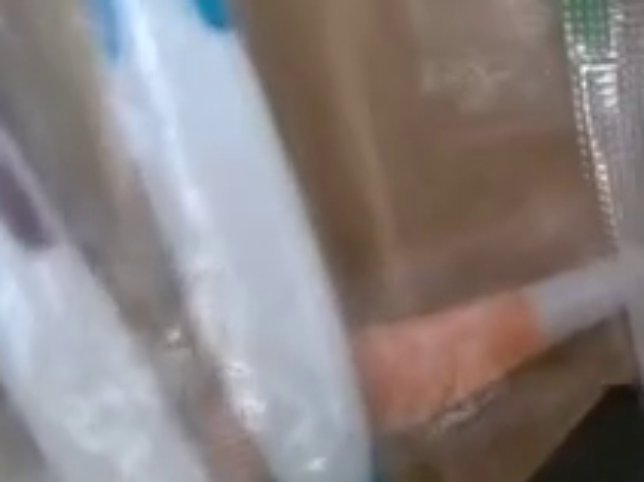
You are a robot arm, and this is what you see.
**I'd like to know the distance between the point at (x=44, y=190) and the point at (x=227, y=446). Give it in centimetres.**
About 3.5 centimetres

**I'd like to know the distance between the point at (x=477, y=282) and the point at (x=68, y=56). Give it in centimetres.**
About 5.2 centimetres

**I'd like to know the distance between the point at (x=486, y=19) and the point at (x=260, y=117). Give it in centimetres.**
About 2.6 centimetres

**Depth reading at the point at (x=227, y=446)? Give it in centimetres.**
About 11.9 centimetres

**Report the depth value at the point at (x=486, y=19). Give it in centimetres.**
About 10.6 centimetres

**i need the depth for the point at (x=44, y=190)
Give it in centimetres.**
About 12.2 centimetres

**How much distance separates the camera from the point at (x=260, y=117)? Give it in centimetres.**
About 10.9 centimetres

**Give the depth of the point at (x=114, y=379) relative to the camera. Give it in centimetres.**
About 11.8 centimetres

